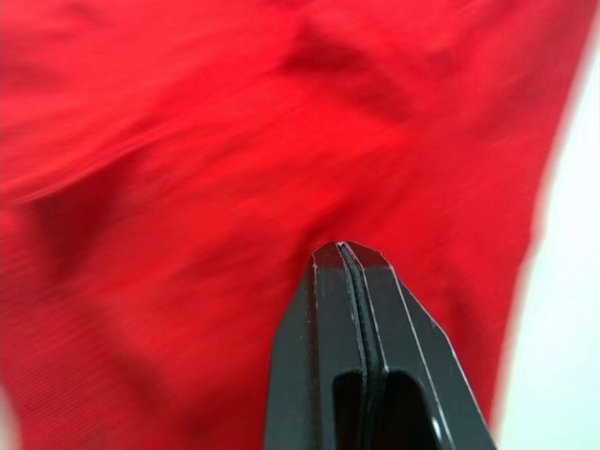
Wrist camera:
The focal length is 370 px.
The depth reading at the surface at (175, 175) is 4.0 in.
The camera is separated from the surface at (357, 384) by 2.2 in.
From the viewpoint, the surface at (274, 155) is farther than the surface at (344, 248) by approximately 0.9 in.
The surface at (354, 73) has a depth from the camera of 4.5 in.
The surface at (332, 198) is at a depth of 4.0 in.
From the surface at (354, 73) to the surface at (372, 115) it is 0.6 in.
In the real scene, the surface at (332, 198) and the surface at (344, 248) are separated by 0.9 in, point to point.
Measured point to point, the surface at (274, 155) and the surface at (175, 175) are 1.1 in apart.
